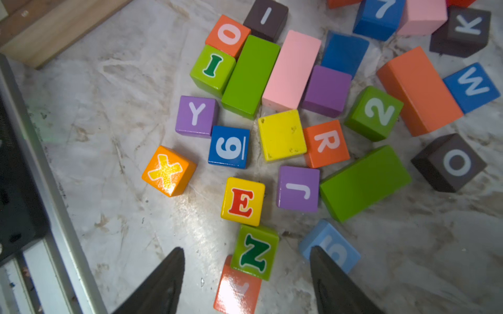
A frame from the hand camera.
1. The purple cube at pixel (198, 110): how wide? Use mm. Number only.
32
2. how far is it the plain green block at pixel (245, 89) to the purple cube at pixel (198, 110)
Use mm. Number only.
41
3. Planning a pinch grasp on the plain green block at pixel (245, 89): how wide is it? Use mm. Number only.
28
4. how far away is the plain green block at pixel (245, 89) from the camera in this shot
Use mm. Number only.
141
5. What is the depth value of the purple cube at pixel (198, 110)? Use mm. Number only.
142
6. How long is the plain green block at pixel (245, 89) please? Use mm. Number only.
61
